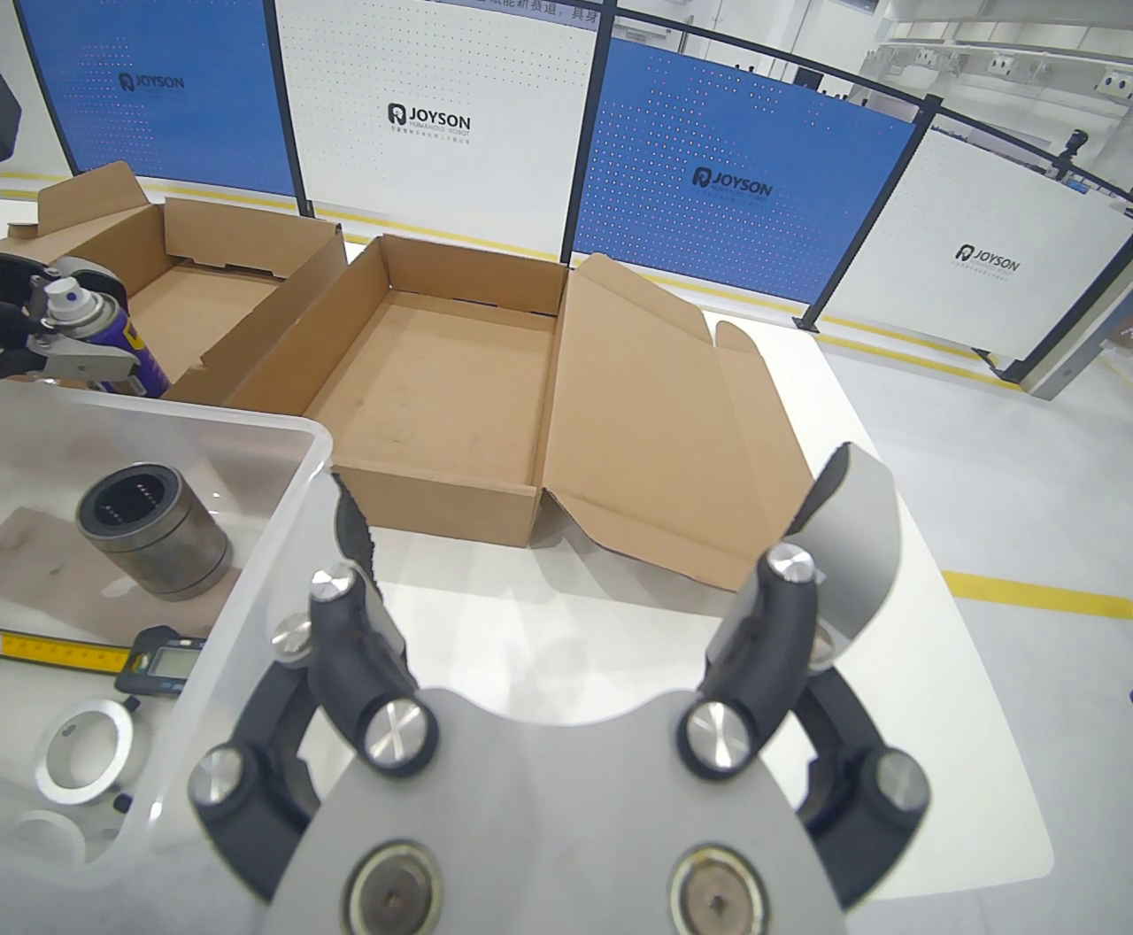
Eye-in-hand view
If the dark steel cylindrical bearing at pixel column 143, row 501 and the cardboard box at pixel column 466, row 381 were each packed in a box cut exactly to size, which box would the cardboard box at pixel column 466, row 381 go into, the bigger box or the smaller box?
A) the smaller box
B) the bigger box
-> B)
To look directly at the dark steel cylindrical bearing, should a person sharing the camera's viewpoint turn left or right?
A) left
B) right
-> A)
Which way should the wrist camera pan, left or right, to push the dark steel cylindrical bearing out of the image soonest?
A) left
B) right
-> B)
